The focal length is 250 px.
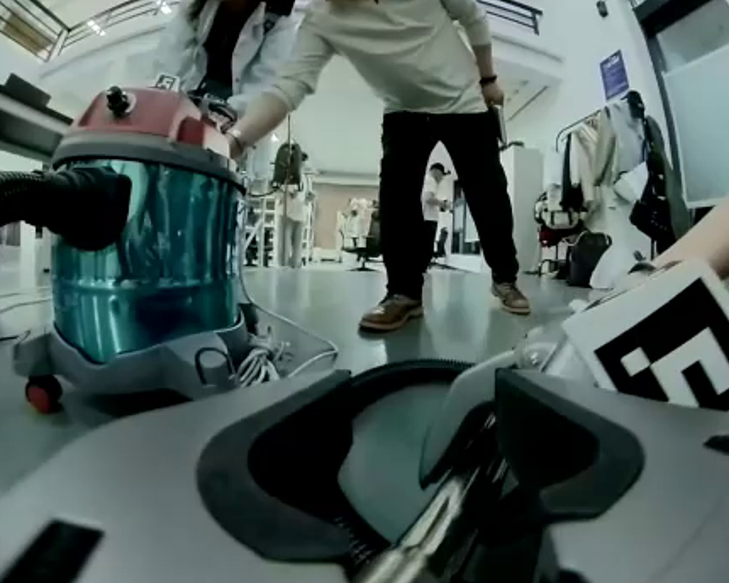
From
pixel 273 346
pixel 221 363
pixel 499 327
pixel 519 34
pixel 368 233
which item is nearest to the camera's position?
pixel 221 363

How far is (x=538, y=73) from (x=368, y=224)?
11.538ft

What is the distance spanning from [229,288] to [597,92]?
312.4cm

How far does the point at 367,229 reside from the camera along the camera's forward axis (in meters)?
4.526

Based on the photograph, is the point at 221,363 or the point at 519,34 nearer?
the point at 221,363

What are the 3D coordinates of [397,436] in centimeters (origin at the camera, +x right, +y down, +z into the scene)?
(3.4, 17.8, 30.1)

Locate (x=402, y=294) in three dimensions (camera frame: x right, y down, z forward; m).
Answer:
(0.122, 0.009, 0.831)

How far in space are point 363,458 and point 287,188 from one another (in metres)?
2.788

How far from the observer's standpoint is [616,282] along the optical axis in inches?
46.34

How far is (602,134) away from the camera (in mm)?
1090

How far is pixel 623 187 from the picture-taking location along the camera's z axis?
43.36 inches

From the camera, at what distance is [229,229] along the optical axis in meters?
0.381

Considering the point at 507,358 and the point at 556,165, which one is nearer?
the point at 507,358

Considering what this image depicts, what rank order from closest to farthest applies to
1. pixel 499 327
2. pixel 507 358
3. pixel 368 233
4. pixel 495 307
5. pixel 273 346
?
1. pixel 507 358
2. pixel 273 346
3. pixel 499 327
4. pixel 495 307
5. pixel 368 233

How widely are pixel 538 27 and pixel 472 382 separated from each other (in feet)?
14.252

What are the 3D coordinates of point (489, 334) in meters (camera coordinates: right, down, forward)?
(0.335, 0.129, 0.652)

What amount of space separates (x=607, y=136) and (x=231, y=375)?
7.478 feet

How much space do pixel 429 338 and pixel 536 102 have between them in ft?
12.046

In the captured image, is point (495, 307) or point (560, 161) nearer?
point (495, 307)

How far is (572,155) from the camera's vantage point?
59.20 inches

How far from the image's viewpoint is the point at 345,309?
95.0 cm

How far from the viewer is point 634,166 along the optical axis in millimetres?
1014

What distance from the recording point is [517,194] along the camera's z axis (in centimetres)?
244.8
